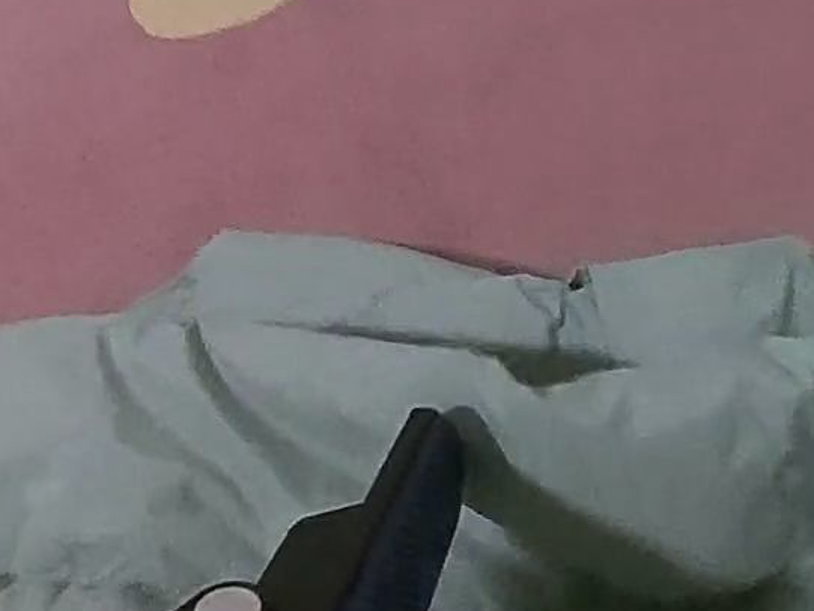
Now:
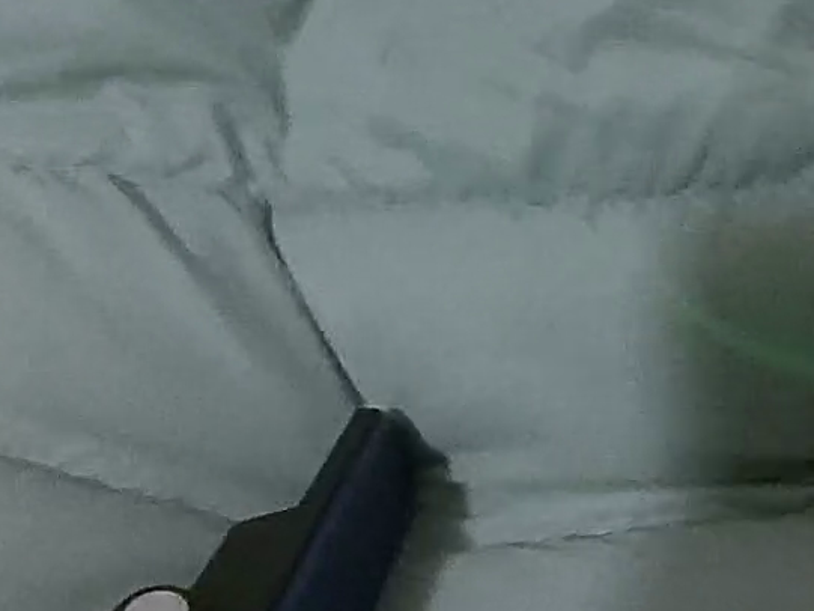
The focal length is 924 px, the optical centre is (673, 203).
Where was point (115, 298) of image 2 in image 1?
out of view
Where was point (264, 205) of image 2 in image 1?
out of view
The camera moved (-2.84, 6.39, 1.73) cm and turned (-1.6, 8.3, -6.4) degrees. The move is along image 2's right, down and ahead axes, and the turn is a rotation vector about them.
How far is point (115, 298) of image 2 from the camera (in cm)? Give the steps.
Same point in image 1: out of view, so can't triangulate
Estimated depth ≈ 11.1 cm
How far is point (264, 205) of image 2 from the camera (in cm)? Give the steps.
Same point in image 1: out of view, so can't triangulate
Estimated depth ≈ 12.3 cm
